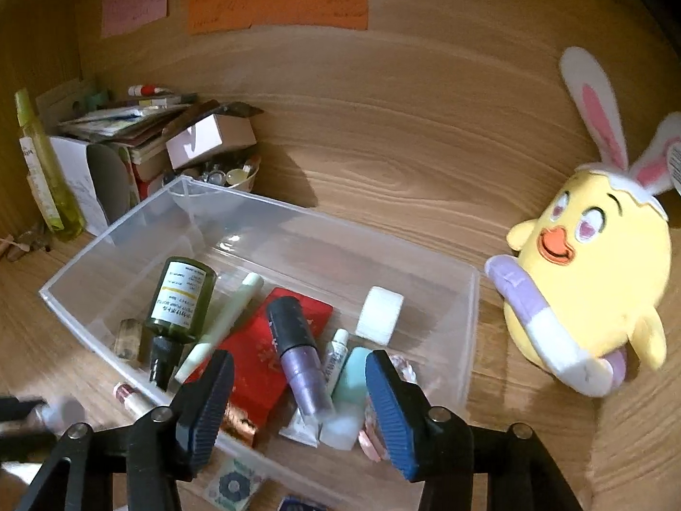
> Would it be wrong to deny that the black cap at <291, 330> is to the left of the green bottle at <187, 280>, from the camera's perspective?
No.
> An arrow in the image starts at the black cap at <291, 330> and ends at the green bottle at <187, 280>. Ignoring vertical movement, which way does it point, left or right?
Left.
